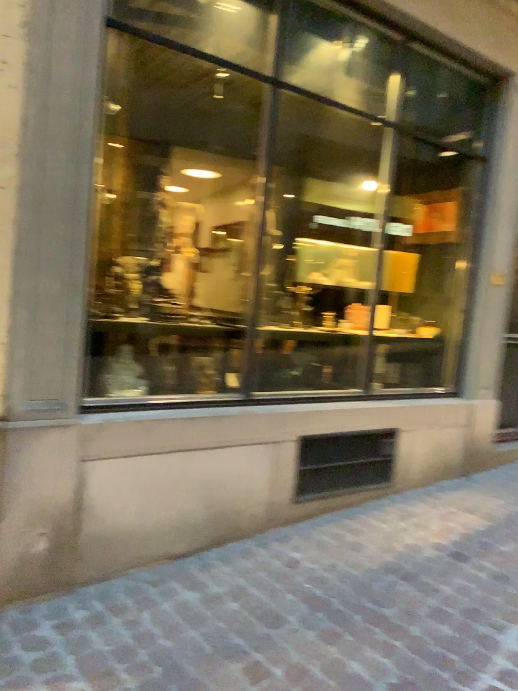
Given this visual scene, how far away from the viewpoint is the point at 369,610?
2.11m

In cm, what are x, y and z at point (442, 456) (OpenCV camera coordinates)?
(104, 67, 323)

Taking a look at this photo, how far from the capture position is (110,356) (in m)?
2.22

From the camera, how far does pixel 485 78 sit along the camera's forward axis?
335 centimetres

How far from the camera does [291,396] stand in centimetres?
280

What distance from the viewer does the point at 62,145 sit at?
1950mm

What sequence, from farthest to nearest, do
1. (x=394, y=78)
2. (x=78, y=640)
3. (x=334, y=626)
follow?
(x=394, y=78) → (x=334, y=626) → (x=78, y=640)

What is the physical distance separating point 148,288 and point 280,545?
132 centimetres

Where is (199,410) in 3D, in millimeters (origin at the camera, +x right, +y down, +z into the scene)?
(-246, 304, 2398)

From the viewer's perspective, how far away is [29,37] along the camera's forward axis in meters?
1.87

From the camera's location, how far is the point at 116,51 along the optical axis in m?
2.04

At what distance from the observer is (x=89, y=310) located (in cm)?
206

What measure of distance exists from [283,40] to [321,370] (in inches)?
66.0

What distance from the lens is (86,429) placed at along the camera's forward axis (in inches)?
81.9

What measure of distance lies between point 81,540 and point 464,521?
1857 millimetres

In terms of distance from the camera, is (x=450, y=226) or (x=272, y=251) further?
(x=450, y=226)

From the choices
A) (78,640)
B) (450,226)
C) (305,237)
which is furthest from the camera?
(450,226)

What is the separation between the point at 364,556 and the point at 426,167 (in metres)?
2.67

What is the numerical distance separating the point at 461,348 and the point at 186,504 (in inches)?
87.1

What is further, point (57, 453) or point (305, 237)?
point (305, 237)

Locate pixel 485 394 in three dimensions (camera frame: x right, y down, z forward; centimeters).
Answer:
(143, 35, 358)

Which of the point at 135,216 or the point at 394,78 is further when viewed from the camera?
the point at 394,78

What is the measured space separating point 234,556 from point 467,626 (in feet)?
3.10
